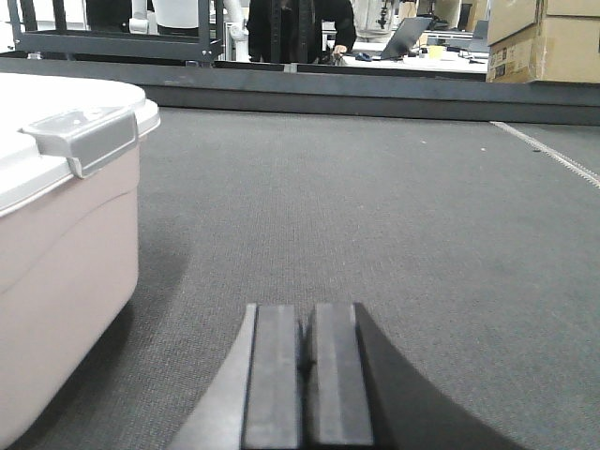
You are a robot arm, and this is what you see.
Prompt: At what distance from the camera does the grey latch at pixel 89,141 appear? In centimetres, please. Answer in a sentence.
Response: The camera sees the grey latch at pixel 89,141 at a depth of 22.6 centimetres.

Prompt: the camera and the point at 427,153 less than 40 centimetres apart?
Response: no

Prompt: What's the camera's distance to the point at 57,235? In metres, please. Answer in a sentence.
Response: From the viewpoint of this photo, the point at 57,235 is 0.229 metres away.

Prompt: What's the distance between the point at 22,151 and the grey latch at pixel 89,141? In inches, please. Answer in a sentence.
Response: The vector from the point at 22,151 to the grey latch at pixel 89,141 has a length of 1.3 inches.

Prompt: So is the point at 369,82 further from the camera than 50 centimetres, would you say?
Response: yes

